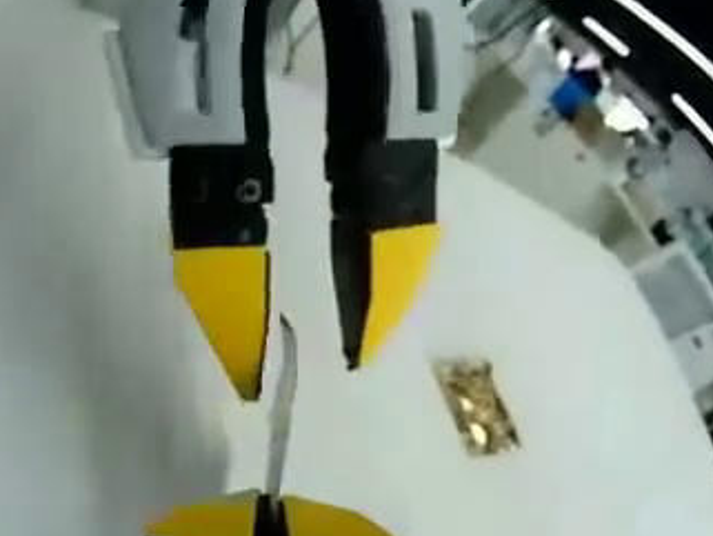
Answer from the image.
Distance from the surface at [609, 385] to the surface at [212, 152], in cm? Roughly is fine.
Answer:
approx. 50 cm
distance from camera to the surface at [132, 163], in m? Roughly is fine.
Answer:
approx. 0.23 m
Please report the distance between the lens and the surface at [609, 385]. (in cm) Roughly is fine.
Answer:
approx. 45 cm
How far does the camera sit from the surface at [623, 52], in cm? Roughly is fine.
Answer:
approx. 398 cm
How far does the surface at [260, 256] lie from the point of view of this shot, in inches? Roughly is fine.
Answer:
approx. 4 in
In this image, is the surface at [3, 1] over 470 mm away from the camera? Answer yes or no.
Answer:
no
